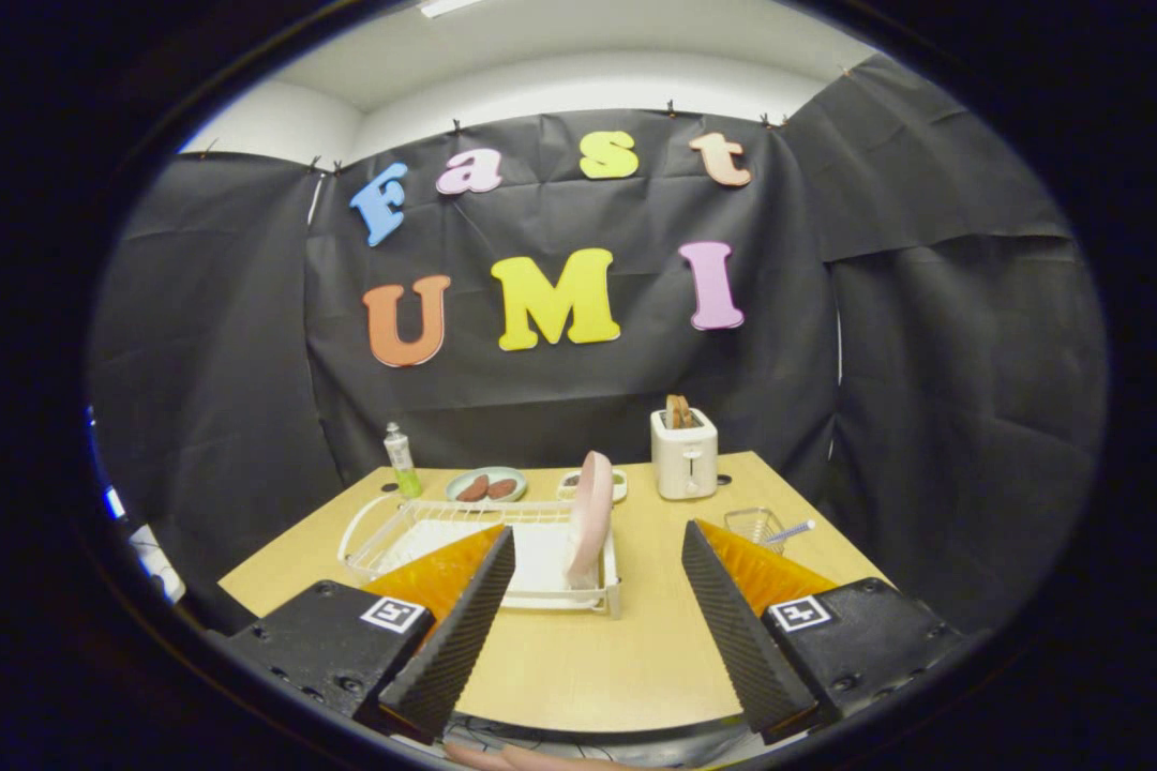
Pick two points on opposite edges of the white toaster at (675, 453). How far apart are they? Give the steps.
Real size: about 12.5 cm
Edges: (651, 455), (716, 452)
Apparent size = sqrt((716 - 651)^2 + (455 - 452)^2) = 65 px
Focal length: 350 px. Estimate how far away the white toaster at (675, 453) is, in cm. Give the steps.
Depth = focal length * real size / apparent size = 350 * 12.5 / 65 = 67.3 cm
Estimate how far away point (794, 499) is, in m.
0.550
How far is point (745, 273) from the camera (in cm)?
86.3
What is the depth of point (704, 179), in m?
0.815
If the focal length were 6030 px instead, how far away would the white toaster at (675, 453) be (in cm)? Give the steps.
Depth = focal length * real size / apparent size = 6030 * 12.5 / 65 = 1159.6 cm
